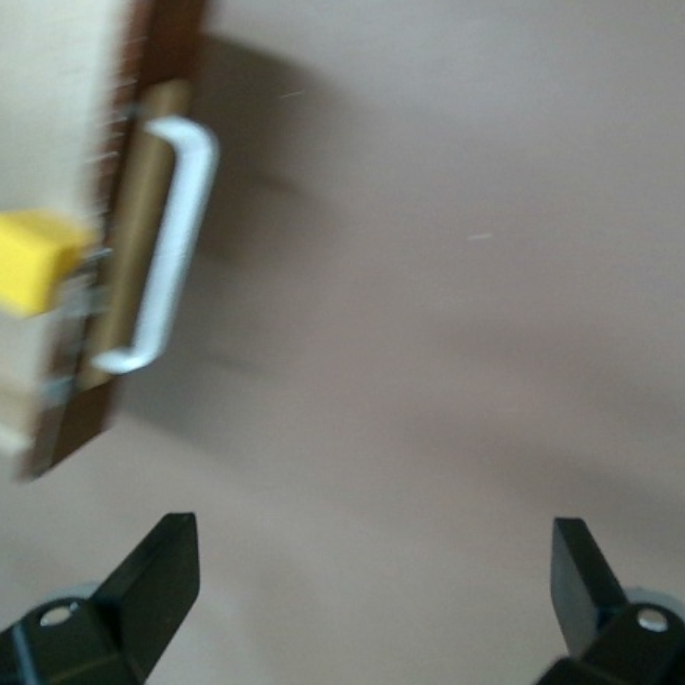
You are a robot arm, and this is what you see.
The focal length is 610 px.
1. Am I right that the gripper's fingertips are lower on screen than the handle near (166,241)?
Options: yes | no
yes
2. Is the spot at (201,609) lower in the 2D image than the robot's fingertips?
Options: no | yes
yes
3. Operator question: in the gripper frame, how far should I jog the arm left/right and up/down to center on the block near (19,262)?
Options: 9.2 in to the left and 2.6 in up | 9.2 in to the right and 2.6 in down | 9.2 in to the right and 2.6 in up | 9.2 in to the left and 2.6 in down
9.2 in to the left and 2.6 in up
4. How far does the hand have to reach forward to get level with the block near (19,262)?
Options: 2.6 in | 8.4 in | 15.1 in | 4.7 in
8.4 in
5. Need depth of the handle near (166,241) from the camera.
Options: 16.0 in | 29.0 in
16.0 in
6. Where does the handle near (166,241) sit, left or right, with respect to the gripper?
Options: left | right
left
